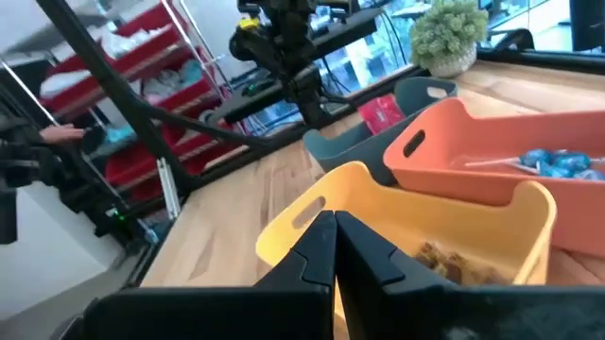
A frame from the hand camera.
Which is at a greater distance from the camera, the point at (306, 183) or the point at (266, 150)? -> The point at (266, 150).
Give me the range from the camera to the point at (119, 151). -> 242.2 cm.
How far off is the point at (306, 183) from the point at (266, 150)? -> 25.1 cm.
Along the viewing direction, how far away is the point at (369, 125)? -> 46.8 cm.
Which has the larger distance to the camera, the point at (585, 207) or the point at (198, 100)? -> The point at (198, 100).
Checking: how far is the point at (116, 42) from my camera right now? -> 210.9 cm.
